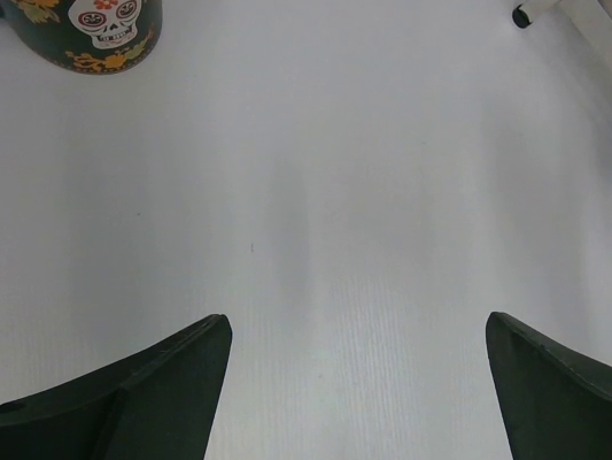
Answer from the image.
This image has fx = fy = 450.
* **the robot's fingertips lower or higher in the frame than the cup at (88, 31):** Lower.
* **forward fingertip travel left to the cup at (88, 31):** 0.204 metres.
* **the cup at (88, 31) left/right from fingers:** Left: 0.166 metres.
